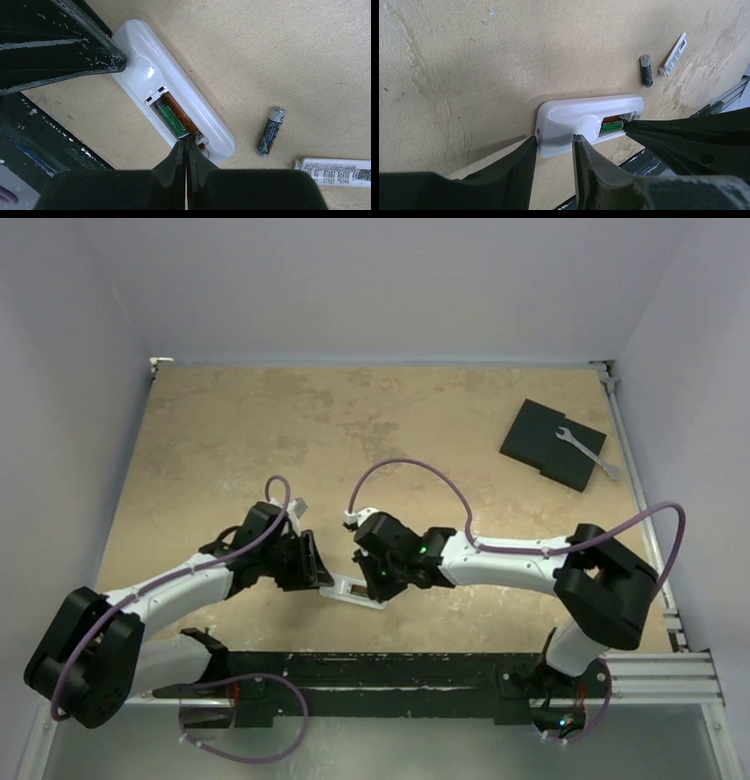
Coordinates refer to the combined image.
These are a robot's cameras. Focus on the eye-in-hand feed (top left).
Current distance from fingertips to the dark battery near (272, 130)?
7 centimetres
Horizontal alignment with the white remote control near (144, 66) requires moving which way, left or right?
left
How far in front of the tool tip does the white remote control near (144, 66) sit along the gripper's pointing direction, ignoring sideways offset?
4 centimetres
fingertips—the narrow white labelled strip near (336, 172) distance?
12 centimetres
